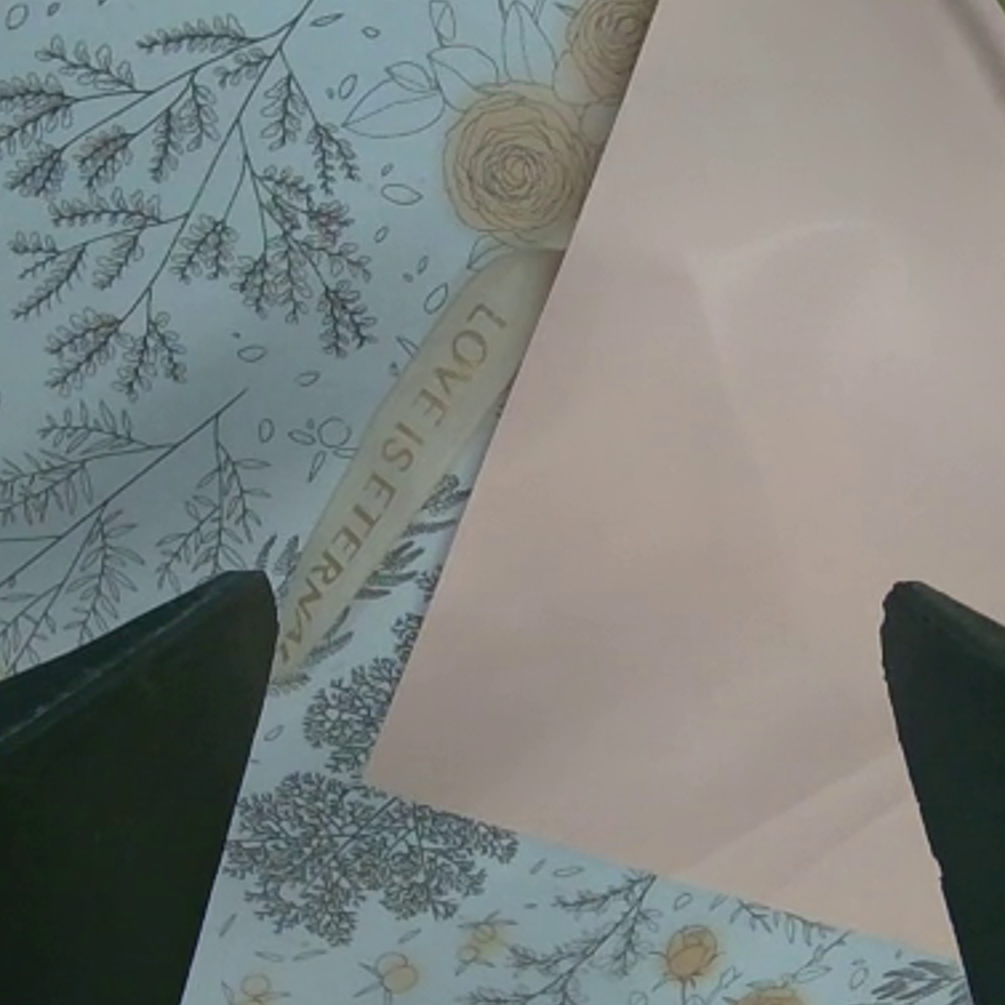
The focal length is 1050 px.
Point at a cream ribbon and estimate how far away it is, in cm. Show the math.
Location: (459, 371)
Edges: (365, 433), (438, 482)
Size in pixels = √((438 − 365)² + (482 − 433)²) = 88 px
Physical size ≈ 2.4 cm
Distance = focal length × physical size ÷ size in pixels = 1050 × 2.4 ÷ 88 = 28.6 cm
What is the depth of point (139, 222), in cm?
26.1
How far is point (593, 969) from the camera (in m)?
0.334
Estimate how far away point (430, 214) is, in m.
0.269
